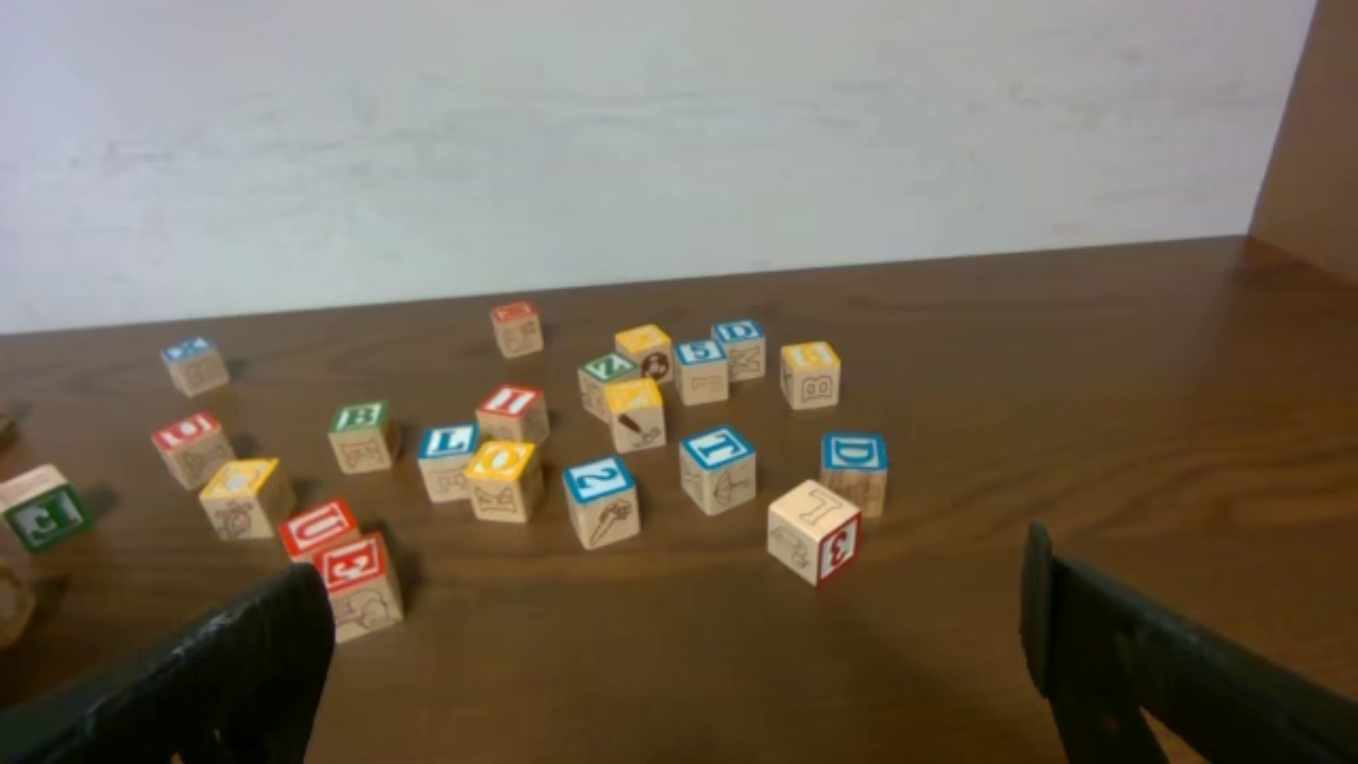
Question: Suppose this picture is shown in an ordinary, unmirrored preview. Does the blue-faced cube at column 718, row 453 appear on the left or right side of the yellow block at column 501, row 457?
Answer: right

Question: After an up-down flip of the picture, where would the blue-faced cube at column 718, row 453 sit relative to the green-lettered cube at column 366, row 436: right or left?
Answer: right

